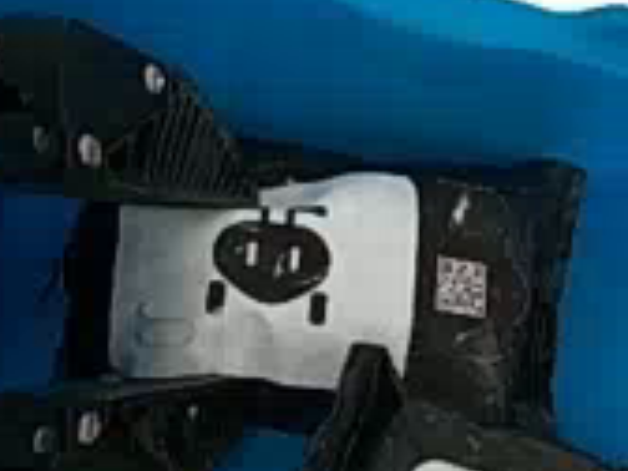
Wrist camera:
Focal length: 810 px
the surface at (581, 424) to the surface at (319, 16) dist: 5.4 inches
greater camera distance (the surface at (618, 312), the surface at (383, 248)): The surface at (618, 312)
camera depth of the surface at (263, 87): 8.3 inches
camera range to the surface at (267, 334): 7.1 inches
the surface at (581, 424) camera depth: 9.0 inches
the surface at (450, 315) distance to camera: 7.3 inches
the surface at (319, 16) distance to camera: 7.3 inches
